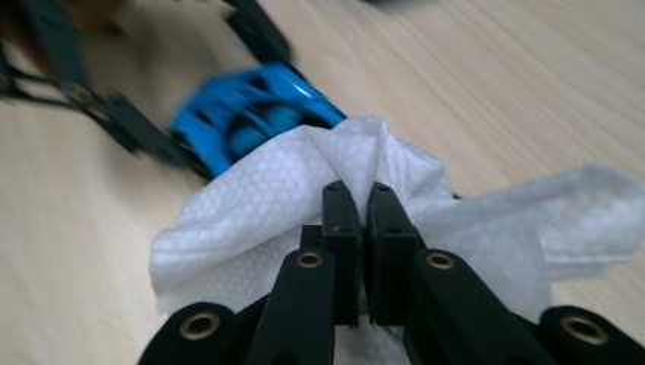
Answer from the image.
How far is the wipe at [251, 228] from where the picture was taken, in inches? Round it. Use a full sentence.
The wipe at [251, 228] lies at roughly 4 in from the camera.
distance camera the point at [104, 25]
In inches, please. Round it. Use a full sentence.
The camera is separated from the point at [104, 25] by 8 in.
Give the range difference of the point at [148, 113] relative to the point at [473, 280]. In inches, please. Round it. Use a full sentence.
The distance from the camera to the point at [148, 113] minus the distance to the point at [473, 280] comes out to 4 in.
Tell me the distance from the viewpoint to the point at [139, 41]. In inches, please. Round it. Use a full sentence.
From where the picture was taken, the point at [139, 41] is about 8 in away.
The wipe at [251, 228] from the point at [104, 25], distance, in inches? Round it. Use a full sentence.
The distance from the wipe at [251, 228] to the point at [104, 25] is 8 in.
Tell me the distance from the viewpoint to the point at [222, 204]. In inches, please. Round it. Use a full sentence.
From the lens, the point at [222, 204] is about 4 in away.
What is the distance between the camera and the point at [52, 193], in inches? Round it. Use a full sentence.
The camera sees the point at [52, 193] at a depth of 6 in.
